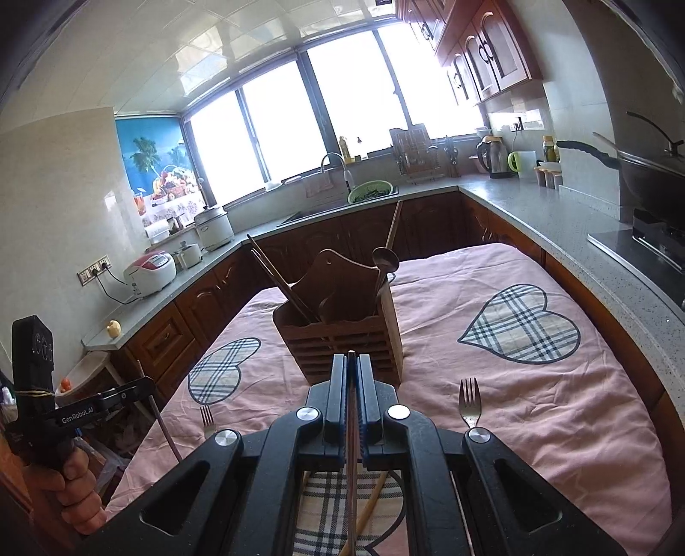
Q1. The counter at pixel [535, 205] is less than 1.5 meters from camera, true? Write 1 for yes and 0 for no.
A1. 1

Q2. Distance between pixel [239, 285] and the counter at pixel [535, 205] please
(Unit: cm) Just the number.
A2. 164.1

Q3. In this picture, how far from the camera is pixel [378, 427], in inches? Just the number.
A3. 2.8

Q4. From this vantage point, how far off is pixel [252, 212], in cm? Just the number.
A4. 219.6

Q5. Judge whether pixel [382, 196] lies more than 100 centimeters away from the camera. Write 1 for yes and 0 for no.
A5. 1

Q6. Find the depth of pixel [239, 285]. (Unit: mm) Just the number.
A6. 1611

